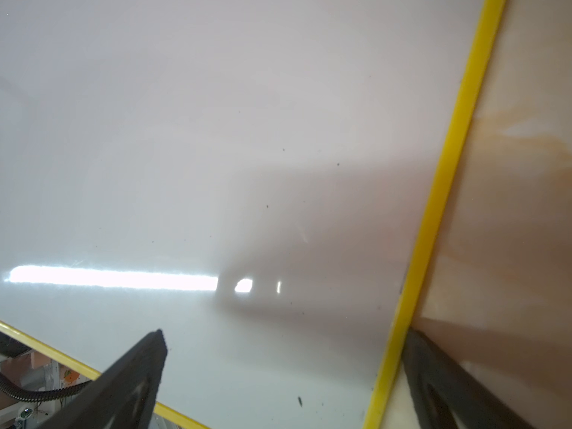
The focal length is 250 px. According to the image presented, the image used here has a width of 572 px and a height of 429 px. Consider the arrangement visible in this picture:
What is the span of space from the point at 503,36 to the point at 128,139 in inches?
6.34

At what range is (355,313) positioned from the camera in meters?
0.109

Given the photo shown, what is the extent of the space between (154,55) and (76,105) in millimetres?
61

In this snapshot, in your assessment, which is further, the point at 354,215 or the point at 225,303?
the point at 225,303

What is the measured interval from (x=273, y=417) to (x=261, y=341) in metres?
0.036

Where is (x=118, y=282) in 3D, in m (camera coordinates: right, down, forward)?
(-0.095, 0.036, 0.140)

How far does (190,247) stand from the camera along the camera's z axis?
0.404 feet

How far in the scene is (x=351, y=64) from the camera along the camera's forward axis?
9.1cm

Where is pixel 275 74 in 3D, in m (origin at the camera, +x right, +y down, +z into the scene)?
(-0.004, -0.052, 0.099)

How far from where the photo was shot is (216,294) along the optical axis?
12.5 cm

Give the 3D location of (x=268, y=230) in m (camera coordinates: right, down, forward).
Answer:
(-0.008, 0.006, 0.111)

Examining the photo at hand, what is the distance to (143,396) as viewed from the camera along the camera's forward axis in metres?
0.087

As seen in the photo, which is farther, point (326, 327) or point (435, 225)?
point (326, 327)

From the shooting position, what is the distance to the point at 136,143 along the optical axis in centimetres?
12.7

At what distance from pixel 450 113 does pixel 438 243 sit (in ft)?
0.139

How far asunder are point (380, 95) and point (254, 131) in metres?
0.050

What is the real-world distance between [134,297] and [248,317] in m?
0.067

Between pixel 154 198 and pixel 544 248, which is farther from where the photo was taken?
pixel 154 198

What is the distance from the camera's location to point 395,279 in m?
0.102

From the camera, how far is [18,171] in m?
0.160

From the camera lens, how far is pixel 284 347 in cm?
12.4
